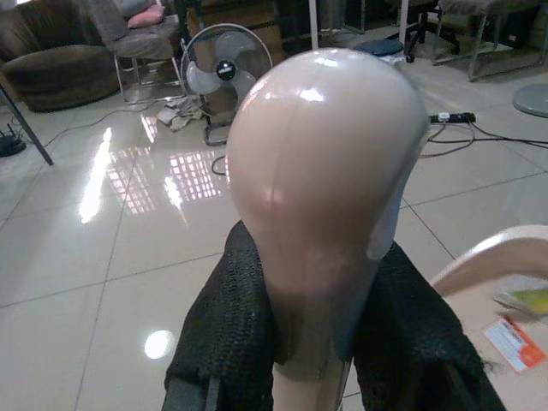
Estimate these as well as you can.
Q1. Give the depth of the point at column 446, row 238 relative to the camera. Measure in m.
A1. 1.017

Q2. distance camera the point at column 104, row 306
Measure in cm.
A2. 99.7

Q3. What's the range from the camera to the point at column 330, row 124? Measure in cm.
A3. 6.7

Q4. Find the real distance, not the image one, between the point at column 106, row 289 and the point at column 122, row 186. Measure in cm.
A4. 59.5

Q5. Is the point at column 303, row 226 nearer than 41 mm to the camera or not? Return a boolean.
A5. false

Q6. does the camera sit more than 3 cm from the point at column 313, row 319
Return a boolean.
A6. true

